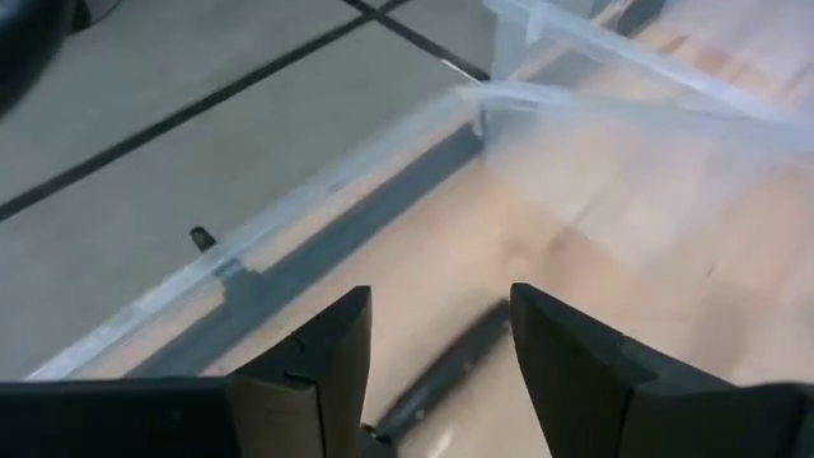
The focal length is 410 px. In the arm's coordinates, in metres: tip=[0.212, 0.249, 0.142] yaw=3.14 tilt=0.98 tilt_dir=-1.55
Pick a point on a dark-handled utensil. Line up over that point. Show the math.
Dark-handled utensil: at (438, 374)
Going straight down, the gripper lands at: (439, 426)
Gap right in the image: about 0.001 m
Gap up in the image: about 0.029 m
Image right, in the arm's axes = (cos(yaw), sin(yaw)) = (cos(3.14), sin(3.14)) = (-1.000, 0.002)
Image up, in the arm's axes = (-sin(yaw), cos(yaw)) = (-0.002, -1.000)
Move = gap right * image right + gap up * image up = 0.001 * (-1.000, 0.002) + 0.029 * (-0.002, -1.000) = (-0.001, -0.029) m
New position = tip + move = (0.212, 0.249) + (-0.001, -0.029) = (0.211, 0.220) m
Length of the move = sqrt((-0.001)^2 + (-0.029)^2) = 0.029 m
Lined up before the move (within 0.02 m)? 0.029 >= 0.02, so no
